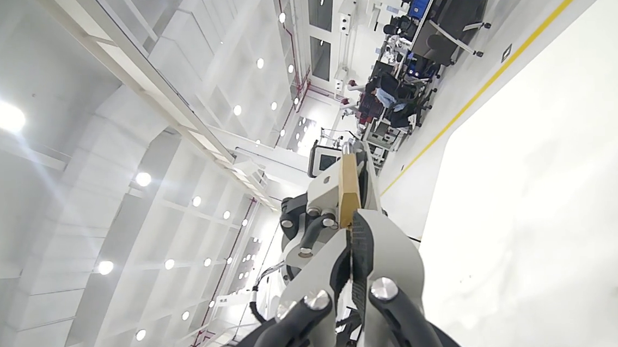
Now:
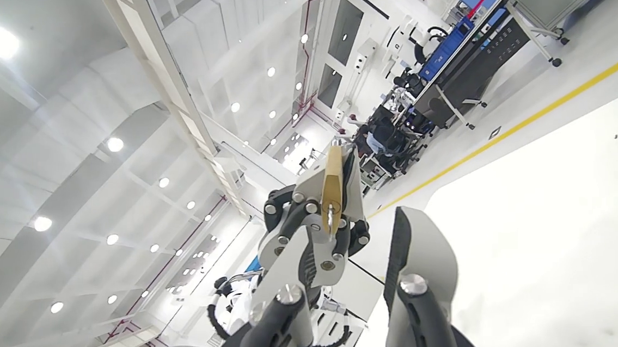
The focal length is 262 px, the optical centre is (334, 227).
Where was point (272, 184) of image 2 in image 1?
[292, 176]
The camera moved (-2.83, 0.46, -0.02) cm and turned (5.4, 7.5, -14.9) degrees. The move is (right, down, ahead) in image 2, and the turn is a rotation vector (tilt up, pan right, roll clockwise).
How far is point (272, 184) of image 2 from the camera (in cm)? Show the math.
Match in image 1: (292, 176)
Lens distortion: small
Corrected for the turn = (292, 176) rotated by (-5.4, -7.5, 14.9) degrees = (269, 186)
Parallax in x = 269 - 272 = -3 px, too small to triangulate
Estimated depth: about 535.7 cm
